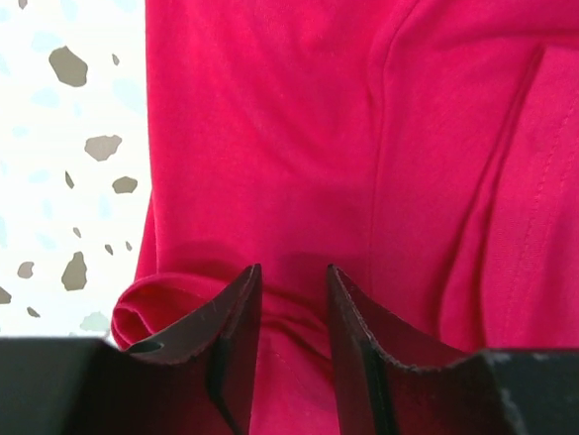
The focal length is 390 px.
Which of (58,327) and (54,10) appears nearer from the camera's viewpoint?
(54,10)

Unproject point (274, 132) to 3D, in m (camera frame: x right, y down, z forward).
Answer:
(-0.006, -0.033, 0.150)

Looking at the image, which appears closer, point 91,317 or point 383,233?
point 383,233

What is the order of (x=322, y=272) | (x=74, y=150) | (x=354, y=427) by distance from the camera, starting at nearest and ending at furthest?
(x=354, y=427) → (x=322, y=272) → (x=74, y=150)

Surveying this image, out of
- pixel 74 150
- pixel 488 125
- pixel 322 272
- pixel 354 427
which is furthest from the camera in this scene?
pixel 74 150

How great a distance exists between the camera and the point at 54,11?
0.577ft

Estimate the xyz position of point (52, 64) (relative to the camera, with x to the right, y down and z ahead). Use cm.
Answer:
(-10.9, -7.1, 18.2)

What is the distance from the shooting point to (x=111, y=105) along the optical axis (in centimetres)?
17.9

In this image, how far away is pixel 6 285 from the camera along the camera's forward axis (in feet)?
0.719

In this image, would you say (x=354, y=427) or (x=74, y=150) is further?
(x=74, y=150)

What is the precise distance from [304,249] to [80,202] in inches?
4.65

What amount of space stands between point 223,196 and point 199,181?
0.012 metres

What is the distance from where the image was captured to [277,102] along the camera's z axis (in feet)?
0.486

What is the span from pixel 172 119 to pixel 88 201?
0.228 ft

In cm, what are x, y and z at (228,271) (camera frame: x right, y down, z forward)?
(-2.6, 2.3, 16.8)

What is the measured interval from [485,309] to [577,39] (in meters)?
0.092

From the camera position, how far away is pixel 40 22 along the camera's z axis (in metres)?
0.179

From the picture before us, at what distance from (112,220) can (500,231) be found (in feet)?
0.563

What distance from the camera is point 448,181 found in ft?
0.461

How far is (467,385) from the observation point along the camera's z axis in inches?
1.42

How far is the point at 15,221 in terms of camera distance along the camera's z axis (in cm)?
20.7

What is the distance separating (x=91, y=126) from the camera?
0.603 ft

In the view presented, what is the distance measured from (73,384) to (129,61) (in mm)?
171
